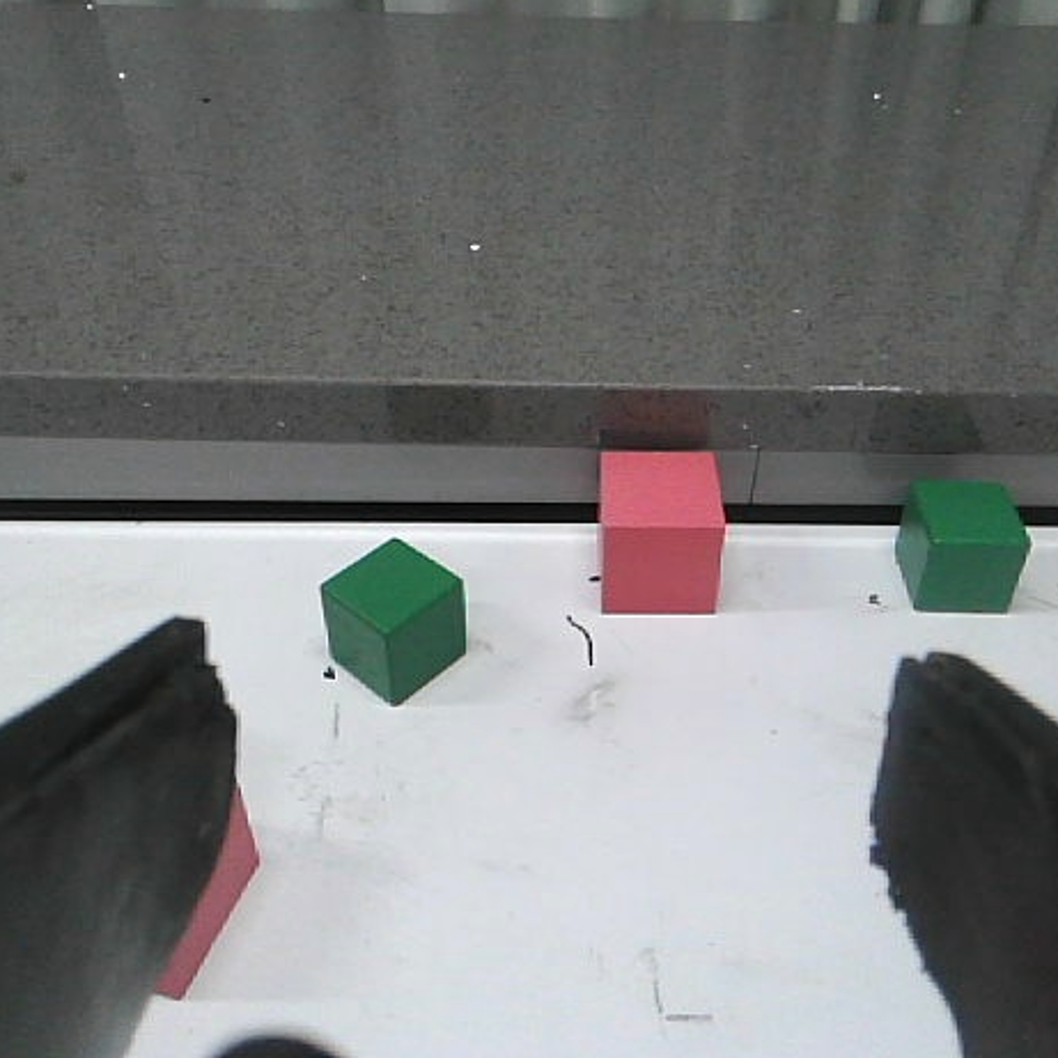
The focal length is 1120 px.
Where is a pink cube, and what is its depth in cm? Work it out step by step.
Pixel: (662, 517)
Opposite edges: (662, 453), (662, 611)
Apparent size = 611 − 453 = 158 px
Real size ≈ 8.1 cm
Distance = focal length × real size / apparent size = 1120 × 8.1 / 158 = 57.4 cm
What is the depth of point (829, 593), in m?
0.59
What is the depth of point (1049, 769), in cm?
8.5
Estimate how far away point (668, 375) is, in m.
0.58
